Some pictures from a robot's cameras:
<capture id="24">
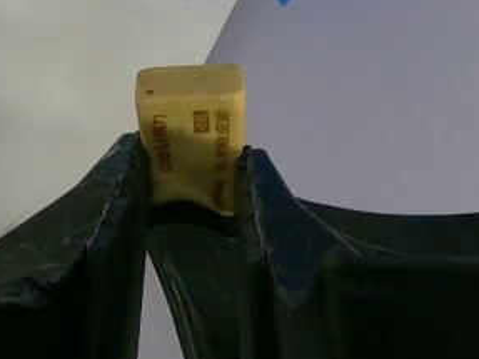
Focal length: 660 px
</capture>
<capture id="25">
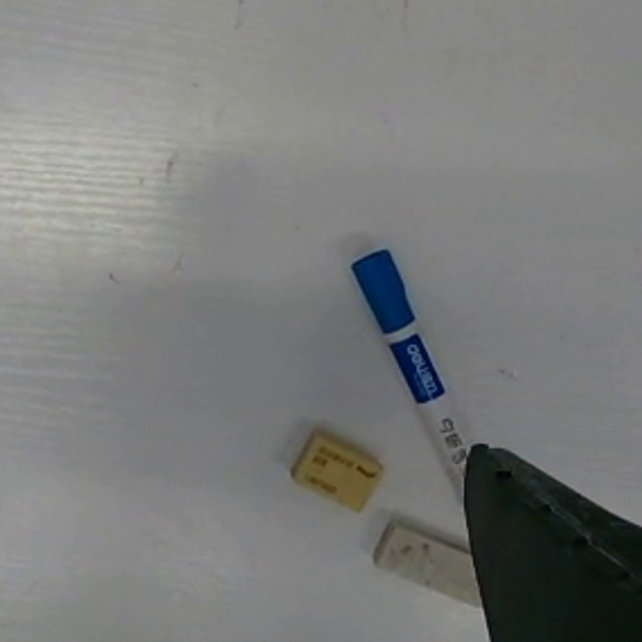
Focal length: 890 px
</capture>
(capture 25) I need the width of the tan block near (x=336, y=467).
Close to 35 millimeters.
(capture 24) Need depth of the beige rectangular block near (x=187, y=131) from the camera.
Roughly 134 millimeters from the viewpoint.
